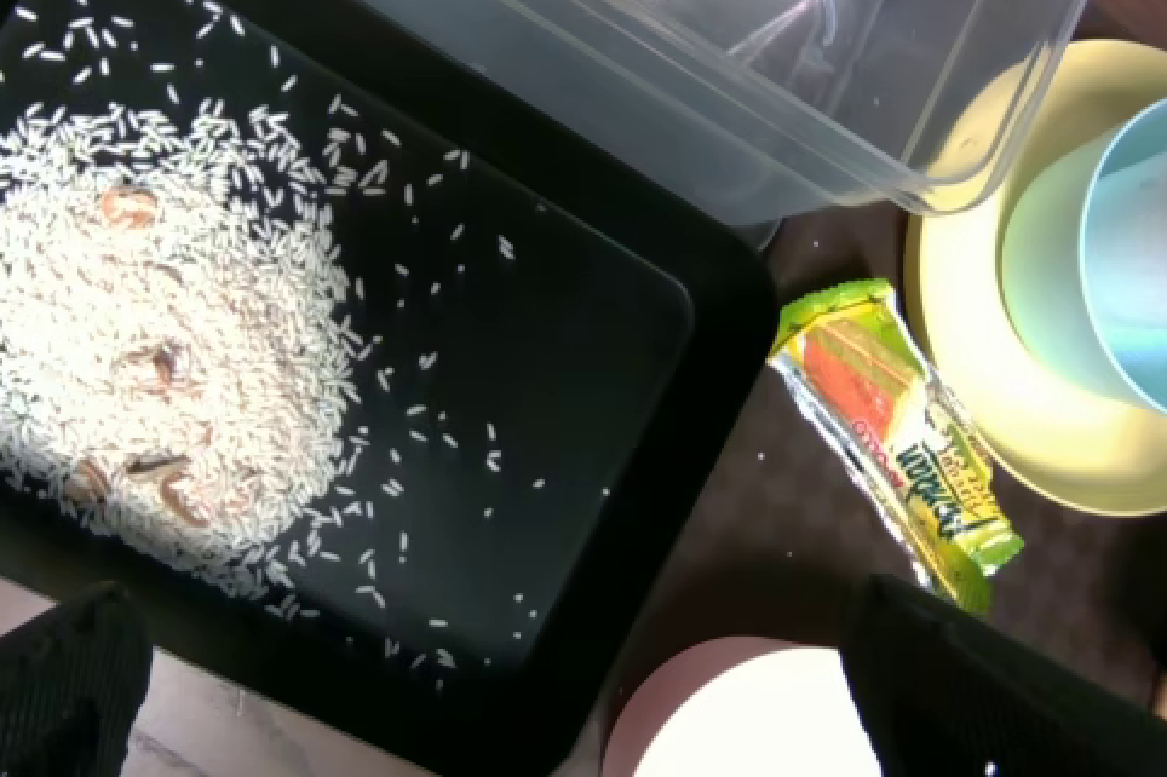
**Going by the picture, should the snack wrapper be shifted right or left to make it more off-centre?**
right

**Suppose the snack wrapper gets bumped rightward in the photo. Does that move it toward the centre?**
no

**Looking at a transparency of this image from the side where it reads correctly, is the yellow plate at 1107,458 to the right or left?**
right

